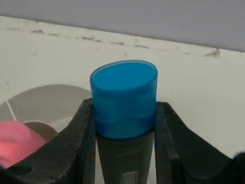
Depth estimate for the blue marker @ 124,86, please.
roughly 4.9 inches
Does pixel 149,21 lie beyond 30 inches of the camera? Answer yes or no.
no
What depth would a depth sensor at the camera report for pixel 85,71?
roughly 15.6 inches
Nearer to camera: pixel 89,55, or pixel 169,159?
pixel 169,159
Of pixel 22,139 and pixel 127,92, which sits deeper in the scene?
pixel 22,139
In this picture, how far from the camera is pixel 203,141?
roughly 3.8 inches
